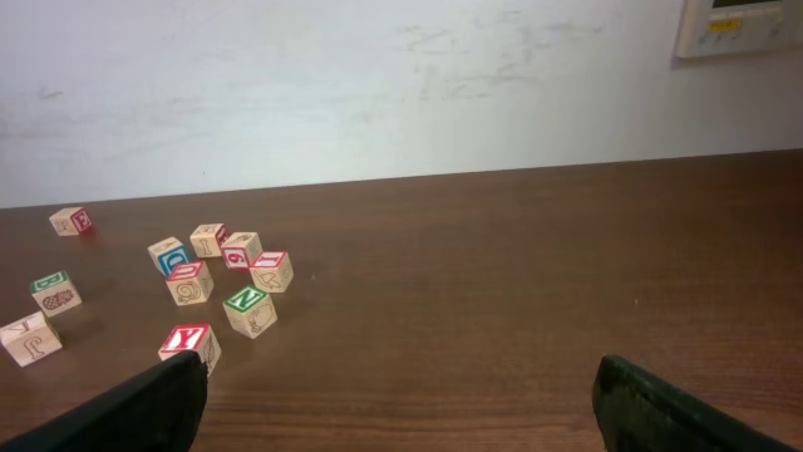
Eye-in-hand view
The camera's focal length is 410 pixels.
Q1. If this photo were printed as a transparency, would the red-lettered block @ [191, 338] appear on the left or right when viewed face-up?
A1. left

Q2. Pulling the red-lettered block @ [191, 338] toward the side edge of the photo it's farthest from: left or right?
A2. right

